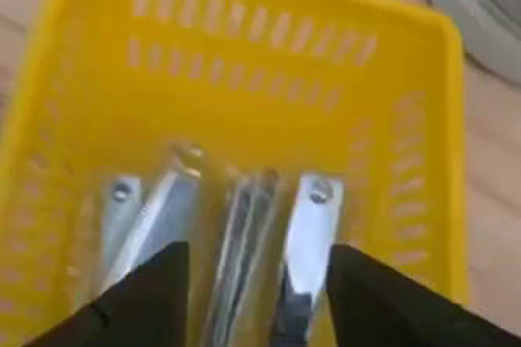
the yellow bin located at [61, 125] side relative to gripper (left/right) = Left
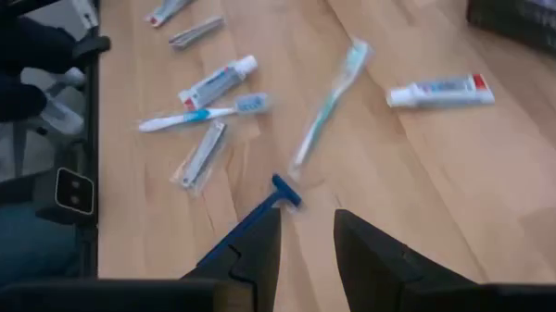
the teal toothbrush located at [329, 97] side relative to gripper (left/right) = Right
